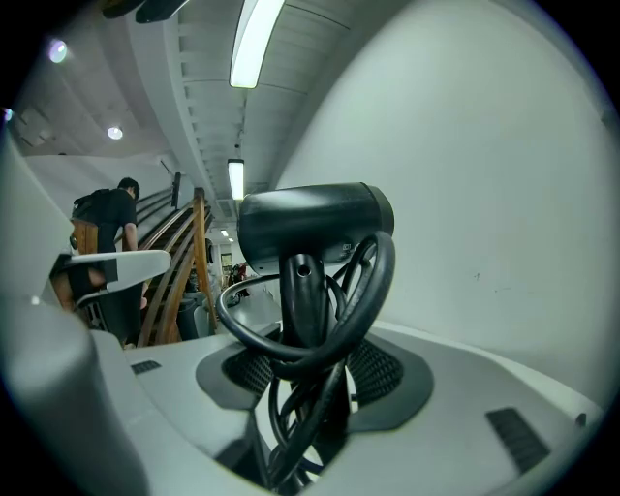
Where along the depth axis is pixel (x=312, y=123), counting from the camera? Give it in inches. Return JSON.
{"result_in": 40.7}

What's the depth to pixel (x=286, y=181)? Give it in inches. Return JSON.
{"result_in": 71.7}

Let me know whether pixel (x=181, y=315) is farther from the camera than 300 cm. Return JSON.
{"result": false}

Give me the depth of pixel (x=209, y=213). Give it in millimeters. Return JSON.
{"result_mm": 3344}

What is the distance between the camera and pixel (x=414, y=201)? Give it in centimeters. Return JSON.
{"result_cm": 43.8}

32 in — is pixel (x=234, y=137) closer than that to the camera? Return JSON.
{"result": false}

